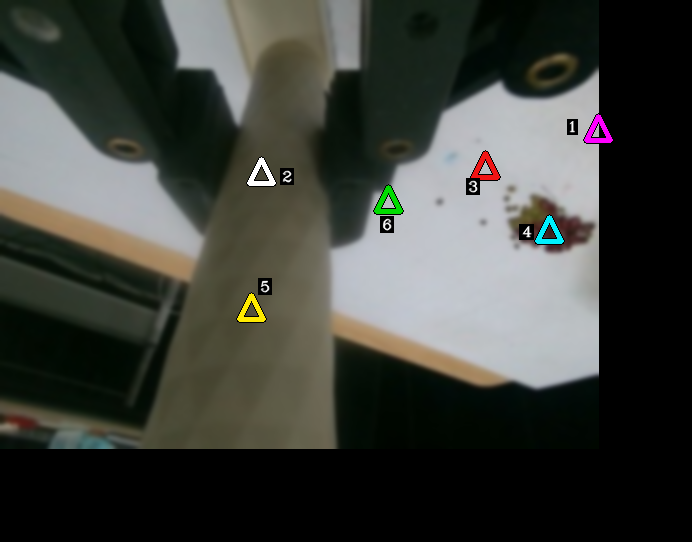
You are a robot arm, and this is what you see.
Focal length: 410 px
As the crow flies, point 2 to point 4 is 33.8 centimetres.
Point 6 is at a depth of 33.8 centimetres.
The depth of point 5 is 6.1 centimetres.
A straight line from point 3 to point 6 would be 8.0 centimetres long.
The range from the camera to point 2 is 8.1 centimetres.
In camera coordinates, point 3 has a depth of 29.5 centimetres.
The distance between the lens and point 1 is 25.6 centimetres.
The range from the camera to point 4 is 33.7 centimetres.
